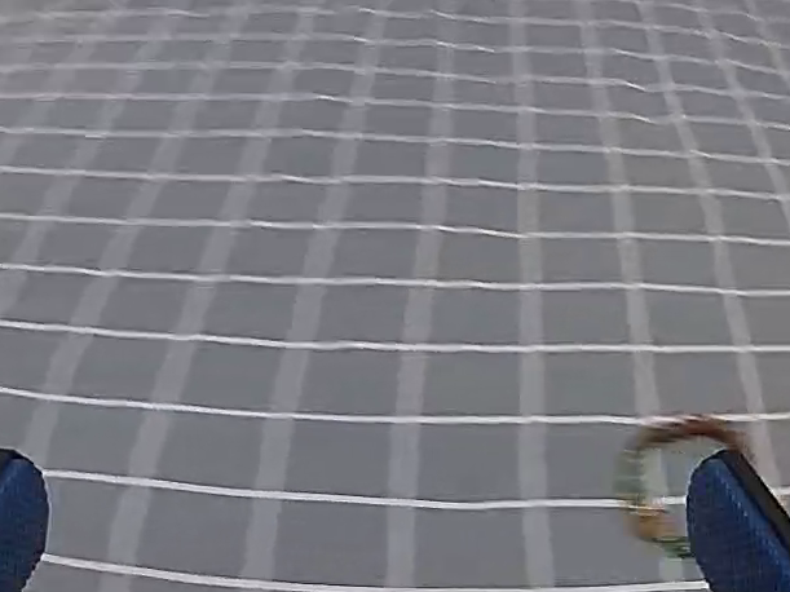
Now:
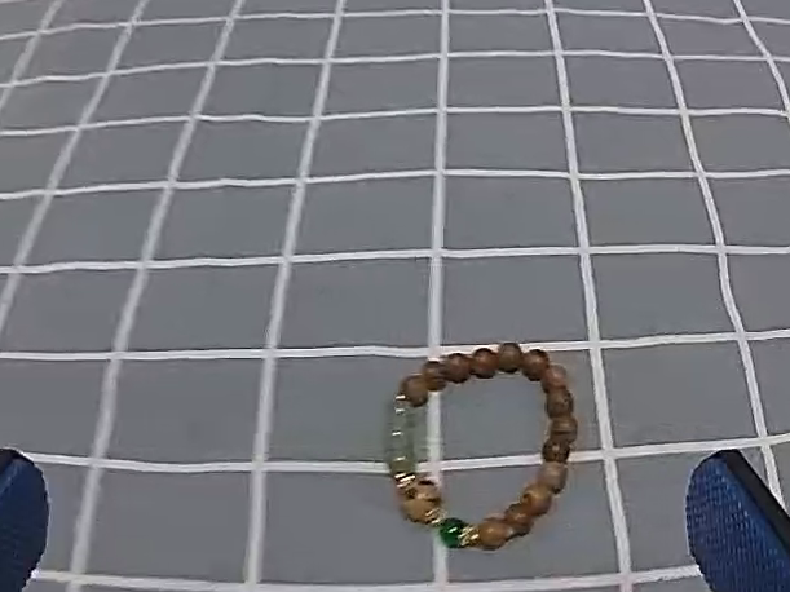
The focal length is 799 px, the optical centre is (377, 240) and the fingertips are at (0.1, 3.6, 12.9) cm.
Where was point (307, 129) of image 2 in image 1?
[518, 242]
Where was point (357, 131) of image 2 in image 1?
[559, 246]
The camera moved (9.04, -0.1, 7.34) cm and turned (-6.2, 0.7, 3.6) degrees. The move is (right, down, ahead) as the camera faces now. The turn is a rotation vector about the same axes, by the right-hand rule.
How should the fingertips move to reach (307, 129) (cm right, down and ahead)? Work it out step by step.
Same point in image 1: (518, 242)
Lens distortion: small
Without the rotation = (518, 242) rotated by (6.2, -0.7, -3.6) degrees = (506, 147)
Disparity in x = 506 - 307 = 199 px
Pixels from centre = 506 - 377 = 129 px
Depth = (focal length * move right - pixels from centre * move ahead) / disparity = (799 * 9.04 - 129 * 7.34) / 199 = (7222.96 - 946.86) / 199 = 6276.1 / 199 = 31.5 cm
Right of the camera = (x - centre x) * depth / focal length = (307 - 377) * 31.5 / 799 = -2.8 cm
Down from the camera = (y - centre y) * depth / focal length = (129 - 240) * 31.5 / 799 = -4.4 cm
From the fingertips = (right, down, depth) - fingertips = (-2.8, -4.4, 31.5) - (0.1, 3.6, 12.9) = (-2.9, -8.0, 18.6) cm
Is that point where the fingertips would close? no
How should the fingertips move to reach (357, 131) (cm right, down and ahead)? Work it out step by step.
Same point in image 1: (559, 246)
Lens distortion: small
Without the rotation = (559, 246) rotated by (6.2, -0.7, -3.6) degrees = (547, 148)
Disparity in x = 547 - 357 = 190 px
Pixels from centre = 547 - 377 = 170 px
Depth = (focal length * move right - pixels from centre * move ahead) / disparity = (799 * 9.04 - 170 * 7.34) / 190 = (7222.96 - 1247.8) / 190 = 5975.16 / 190 = 31.4 cm
Right of the camera = (x - centre x) * depth / focal length = (357 - 377) * 31.4 / 799 = -0.8 cm
Down from the camera = (y - centre y) * depth / focal length = (131 - 240) * 31.4 / 799 = -4.3 cm
From the fingertips = (right, down, depth) - fingertips = (-0.8, -4.3, 31.4) - (0.1, 3.6, 12.9) = (-0.9, -7.9, 18.5) cm
Is that point where the fingertips would close? no
